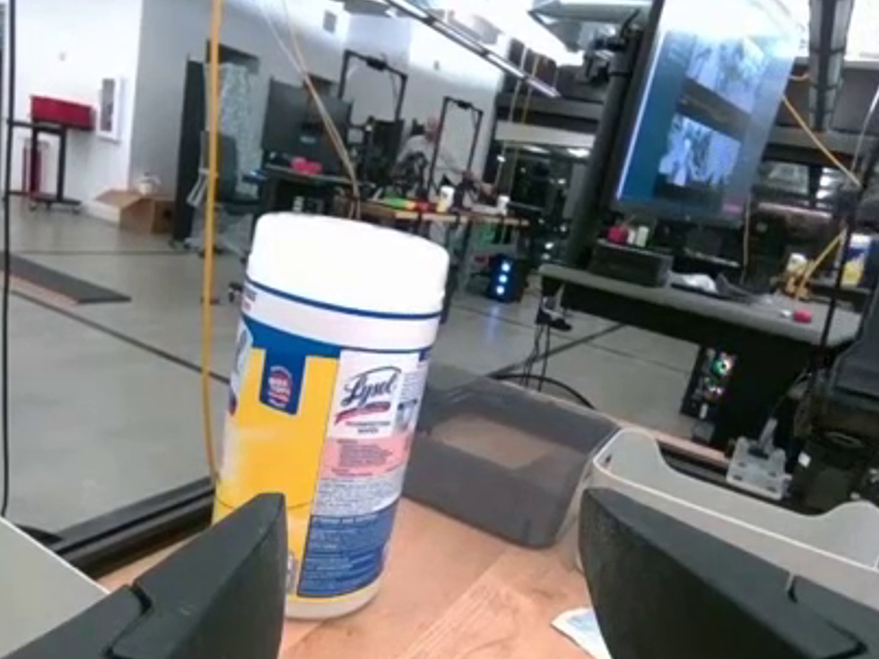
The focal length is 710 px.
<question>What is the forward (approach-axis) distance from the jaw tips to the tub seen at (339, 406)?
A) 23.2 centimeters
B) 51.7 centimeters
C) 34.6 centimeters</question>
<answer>A) 23.2 centimeters</answer>
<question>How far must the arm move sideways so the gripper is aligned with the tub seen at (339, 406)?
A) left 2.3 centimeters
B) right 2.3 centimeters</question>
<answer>A) left 2.3 centimeters</answer>
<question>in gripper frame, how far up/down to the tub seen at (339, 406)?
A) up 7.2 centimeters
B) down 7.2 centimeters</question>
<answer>B) down 7.2 centimeters</answer>
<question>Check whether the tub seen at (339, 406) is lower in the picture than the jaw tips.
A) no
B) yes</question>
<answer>A) no</answer>
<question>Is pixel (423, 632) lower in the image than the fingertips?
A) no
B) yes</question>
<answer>B) yes</answer>
